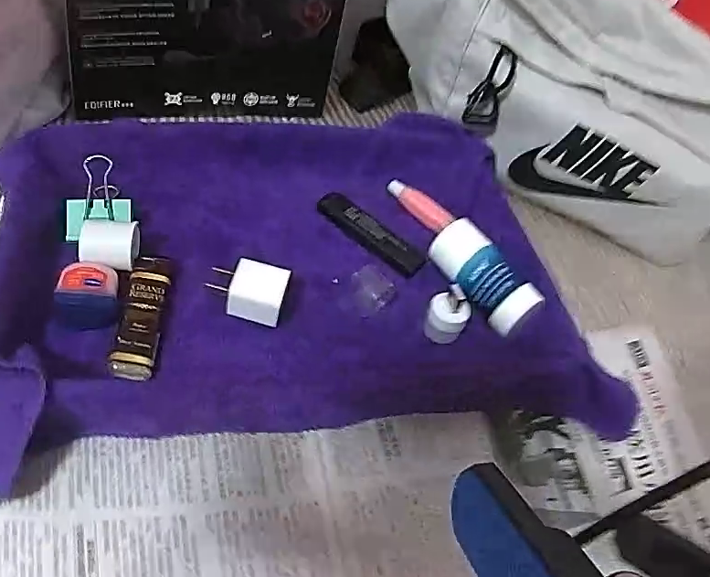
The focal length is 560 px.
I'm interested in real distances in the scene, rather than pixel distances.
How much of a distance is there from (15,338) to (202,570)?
14.6 cm

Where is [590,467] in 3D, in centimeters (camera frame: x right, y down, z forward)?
(14.8, 10.4, 30.9)

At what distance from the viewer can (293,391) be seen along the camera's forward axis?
25.3cm

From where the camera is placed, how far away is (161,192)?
0.36 m

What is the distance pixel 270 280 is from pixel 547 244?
24.8 cm

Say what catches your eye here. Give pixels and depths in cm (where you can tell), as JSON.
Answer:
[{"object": "white charger", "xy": [259, 290], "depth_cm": 29.3}, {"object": "purple towel", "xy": [274, 366]}, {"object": "white-and-blue bottle", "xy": [480, 270], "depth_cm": 33.9}]

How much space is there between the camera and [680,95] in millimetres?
384

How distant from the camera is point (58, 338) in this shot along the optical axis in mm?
268

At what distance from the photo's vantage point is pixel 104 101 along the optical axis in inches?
15.41

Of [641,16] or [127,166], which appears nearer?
[127,166]

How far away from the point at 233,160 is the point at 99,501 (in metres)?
0.25

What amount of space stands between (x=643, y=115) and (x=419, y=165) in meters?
0.19

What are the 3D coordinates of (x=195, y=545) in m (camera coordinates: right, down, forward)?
(-0.068, 0.116, 0.226)

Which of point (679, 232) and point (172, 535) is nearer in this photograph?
point (172, 535)

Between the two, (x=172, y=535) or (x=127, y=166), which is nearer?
(x=172, y=535)

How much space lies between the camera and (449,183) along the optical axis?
421 millimetres

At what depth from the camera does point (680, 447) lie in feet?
1.09

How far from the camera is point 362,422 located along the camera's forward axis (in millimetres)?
289
